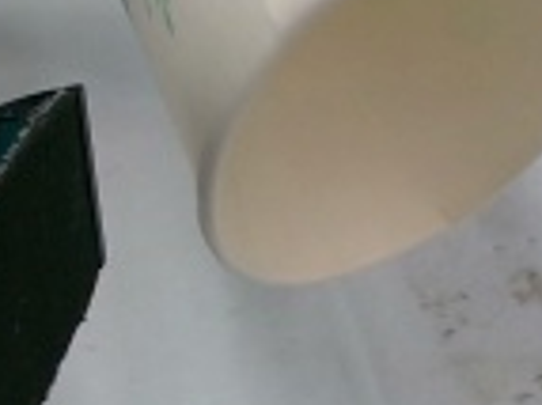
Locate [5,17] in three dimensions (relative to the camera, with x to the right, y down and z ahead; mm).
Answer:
(-119, -84, 378)

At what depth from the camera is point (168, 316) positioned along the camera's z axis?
24.7 centimetres

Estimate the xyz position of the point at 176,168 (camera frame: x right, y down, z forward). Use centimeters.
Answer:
(-3.3, -1.2, 29.3)

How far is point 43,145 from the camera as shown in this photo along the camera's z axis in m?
0.10

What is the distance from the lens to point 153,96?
1.065 ft

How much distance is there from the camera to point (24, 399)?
0.292 feet

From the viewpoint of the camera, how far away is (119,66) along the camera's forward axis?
0.34 meters

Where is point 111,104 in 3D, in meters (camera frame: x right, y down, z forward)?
(-0.061, -0.038, 0.324)

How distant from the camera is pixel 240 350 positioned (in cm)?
23.5

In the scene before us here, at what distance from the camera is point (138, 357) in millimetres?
238

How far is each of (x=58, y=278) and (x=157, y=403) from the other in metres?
0.14

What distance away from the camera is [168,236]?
0.884 ft

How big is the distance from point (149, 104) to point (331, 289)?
0.12 m

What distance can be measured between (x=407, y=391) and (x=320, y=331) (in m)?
0.03

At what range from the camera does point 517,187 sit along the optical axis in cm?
26.4
